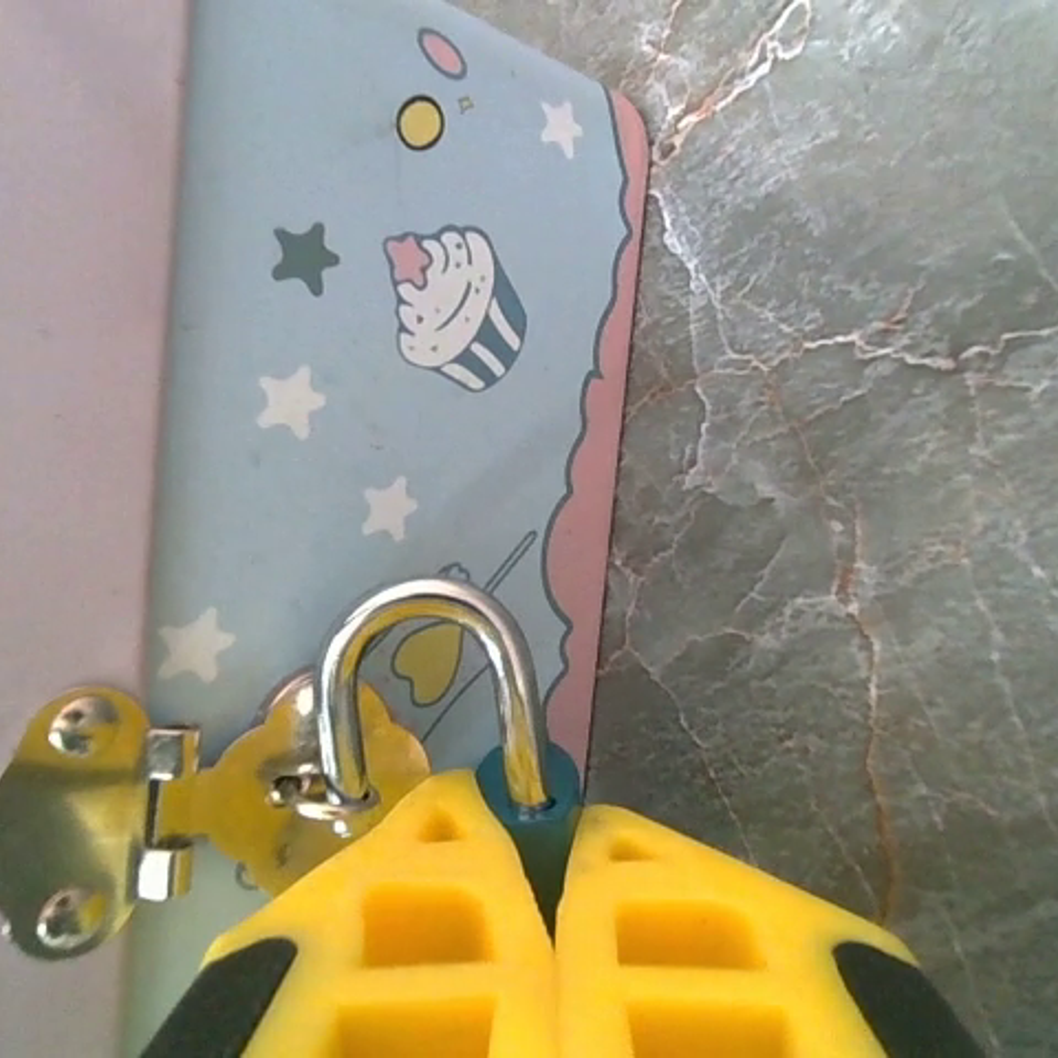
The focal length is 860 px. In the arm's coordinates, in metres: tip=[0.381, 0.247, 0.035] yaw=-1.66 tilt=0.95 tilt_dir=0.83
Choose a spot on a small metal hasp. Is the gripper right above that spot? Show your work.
Small metal hasp: pixel (69, 821)
Going straight down, the gripper lands at: (678, 815)
Gap right in the picture ≈ -0.013 m
Gap up in the picture ≈ 0.008 m
Picture right, in the arm's axes = (cos(yaw), sin(yaw)) = (cos(-1.66), sin(-1.66)) = (-0.089, -0.996)
Picture up, in the arm's axes = (-sin(yaw), cos(yaw)) = (0.996, -0.089)
Move = gap right · picture right + gap up · picture up = -0.013 · (-0.089, -0.996) + 0.008 · (0.996, -0.089) = (0.009, 0.012) m
New position = tip + move = (0.381, 0.247) + (0.009, 0.012) = (0.390, 0.259) m
Distance to move = √(0.009² + 0.012²) = 0.015 m
Lined up (within 0.02 m)? 0.015 < 0.02, so yes
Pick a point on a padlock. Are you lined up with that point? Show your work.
Padlock: pixel (514, 679)
Going straight down, the gripper lands at: (678, 815)
Gap right in the picture ≈ 0.002 m
Gap up in the picture ≈ 0.019 m
Picture right, in the arm's axes = (cos(yaw), sin(yaw)) = (cos(-1.66), sin(-1.66)) = (-0.089, -0.996)
Picture up, in the arm's axes = (-sin(yaw), cos(yaw)) = (0.996, -0.089)
Move = gap right · picture right + gap up · picture up = 0.002 · (-0.089, -0.996) + 0.019 · (0.996, -0.089) = (0.019, -0.004) m
New position = tip + move = (0.381, 0.247) + (0.019, -0.004) = (0.400, 0.243) m
Distance to move = √(0.019² + (-0.004)²) = 0.019 m
Lined up (within 0.02 m)? 0.019 < 0.02, so yes
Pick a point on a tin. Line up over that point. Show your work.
Tin: pixel (369, 419)
Going straight down, the gripper lands at: (678, 815)
Gap right in the picture ≈ -0.007 m
Gap up in the picture ≈ 0.046 m
Picture right, in the arm's axes = (cos(yaw), sin(yaw)) = (cos(-1.66), sin(-1.66)) = (-0.089, -0.996)
Picture up, in the arm's axes = (-sin(yaw), cos(yaw)) = (0.996, -0.089)
Move = gap right · picture right + gap up · picture up = -0.007 · (-0.089, -0.996) + 0.046 · (0.996, -0.089) = (0.046, 0.003) m
New position = tip + move = (0.381, 0.247) + (0.046, 0.003) = (0.427, 0.250) m
Distance to move = √(0.046² + 0.003²) = 0.046 m
Lined up already (within 0.02 m)? 0.046 ≥ 0.02, so no
